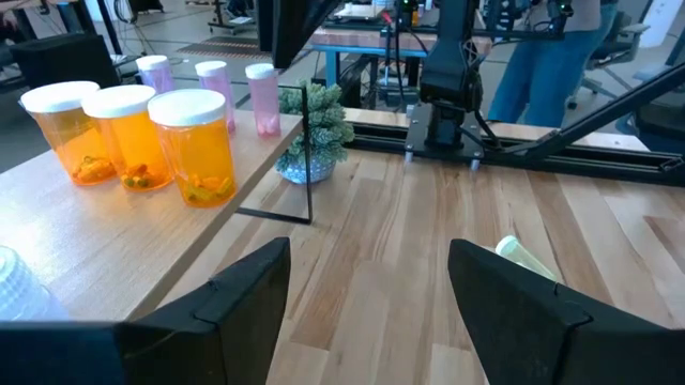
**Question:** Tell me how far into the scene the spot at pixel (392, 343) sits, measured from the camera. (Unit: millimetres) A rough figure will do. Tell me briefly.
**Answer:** About 314 millimetres.

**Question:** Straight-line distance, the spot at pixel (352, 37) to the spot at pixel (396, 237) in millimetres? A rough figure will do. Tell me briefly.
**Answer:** They're about 1323 millimetres apart.

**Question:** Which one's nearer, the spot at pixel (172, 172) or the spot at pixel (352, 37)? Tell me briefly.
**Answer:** Closer: the spot at pixel (172, 172)

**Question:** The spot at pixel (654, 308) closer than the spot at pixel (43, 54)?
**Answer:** Yep

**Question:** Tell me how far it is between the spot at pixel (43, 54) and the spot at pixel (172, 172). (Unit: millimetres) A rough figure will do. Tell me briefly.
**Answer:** ~3177 millimetres

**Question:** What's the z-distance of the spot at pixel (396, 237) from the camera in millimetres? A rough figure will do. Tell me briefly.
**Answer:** Close to 431 millimetres.

